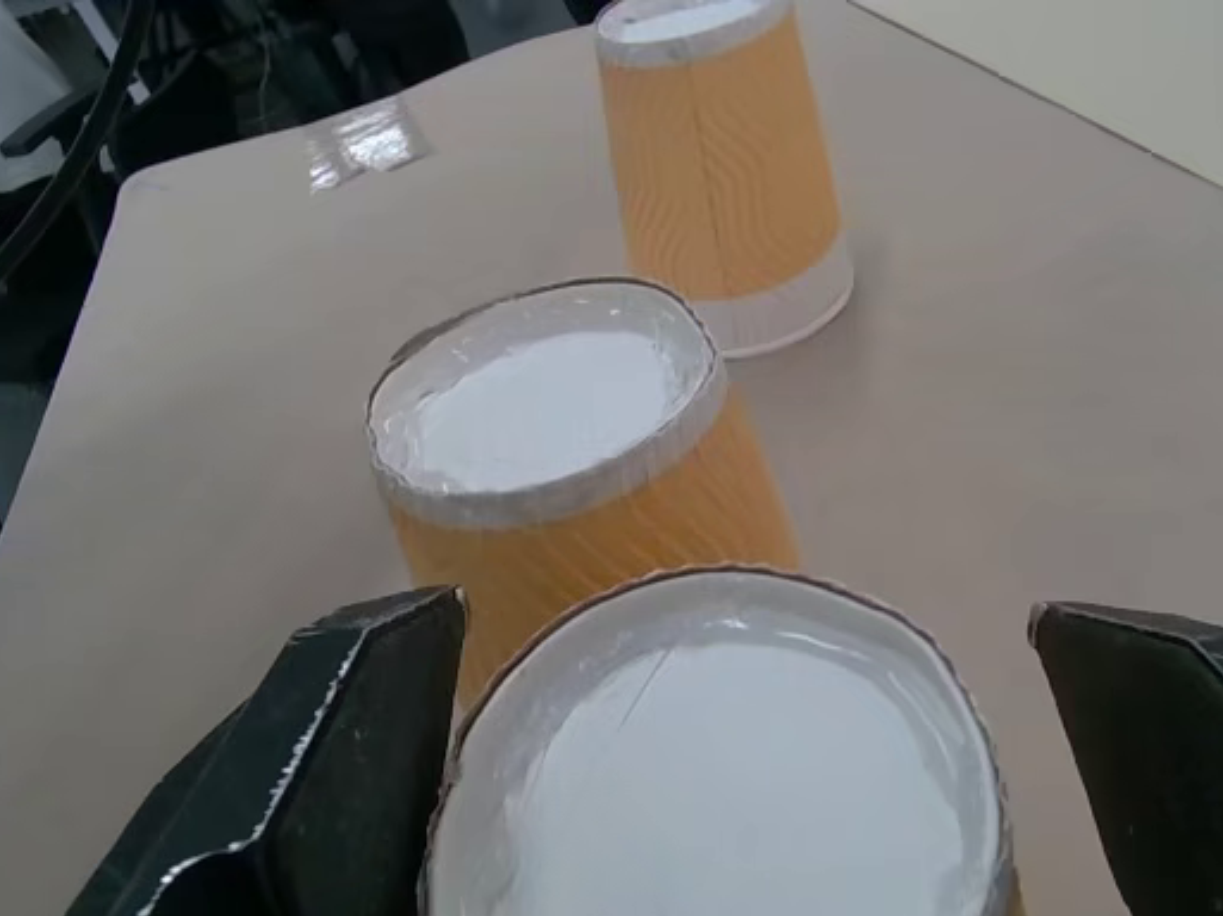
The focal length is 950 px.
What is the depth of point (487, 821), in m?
0.083
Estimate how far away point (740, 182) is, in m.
0.244
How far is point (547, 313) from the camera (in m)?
0.147
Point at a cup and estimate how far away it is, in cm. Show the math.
Pixel: (563, 442)
Endpoints: (400, 536), (736, 394)
Apparent span = √((736 - 400)² + (536 - 394)²) = 365 px
Physical span ≈ 5.1 cm
Distance = focal length × physical span / apparent span = 950 × 5.1 / 365 = 13.3 cm
